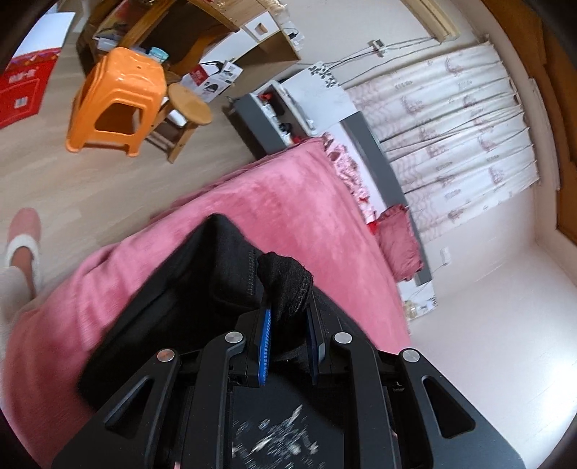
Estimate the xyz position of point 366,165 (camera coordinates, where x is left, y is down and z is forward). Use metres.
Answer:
(-0.640, -0.591, 1.658)

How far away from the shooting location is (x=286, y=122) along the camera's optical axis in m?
1.569

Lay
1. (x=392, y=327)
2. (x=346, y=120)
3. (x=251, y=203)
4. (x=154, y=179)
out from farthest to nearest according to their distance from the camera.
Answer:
(x=346, y=120), (x=392, y=327), (x=154, y=179), (x=251, y=203)

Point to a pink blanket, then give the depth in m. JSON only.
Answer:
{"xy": [296, 202], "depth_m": 0.475}

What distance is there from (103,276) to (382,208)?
1937mm

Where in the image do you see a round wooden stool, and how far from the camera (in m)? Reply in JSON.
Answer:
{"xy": [188, 108], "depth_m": 0.677}

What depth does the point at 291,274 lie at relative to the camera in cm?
10.8

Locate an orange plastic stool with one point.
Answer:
(119, 101)

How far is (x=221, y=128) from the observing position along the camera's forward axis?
1326 millimetres

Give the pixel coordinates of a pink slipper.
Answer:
(22, 235)

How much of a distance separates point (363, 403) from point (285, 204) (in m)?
0.397

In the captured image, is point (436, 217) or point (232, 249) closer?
point (232, 249)

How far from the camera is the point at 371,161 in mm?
1635

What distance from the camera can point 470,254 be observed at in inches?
71.36

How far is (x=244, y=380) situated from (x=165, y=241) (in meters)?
0.157

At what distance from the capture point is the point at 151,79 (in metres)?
0.466

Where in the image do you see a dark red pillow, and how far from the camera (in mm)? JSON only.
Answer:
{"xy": [400, 242], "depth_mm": 1737}

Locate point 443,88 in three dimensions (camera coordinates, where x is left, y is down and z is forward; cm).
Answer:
(-131.6, -126.3, 118.4)

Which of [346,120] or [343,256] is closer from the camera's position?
[343,256]

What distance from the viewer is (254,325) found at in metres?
0.082

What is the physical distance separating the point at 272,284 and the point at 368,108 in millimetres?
1867

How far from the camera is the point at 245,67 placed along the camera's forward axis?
5.001ft
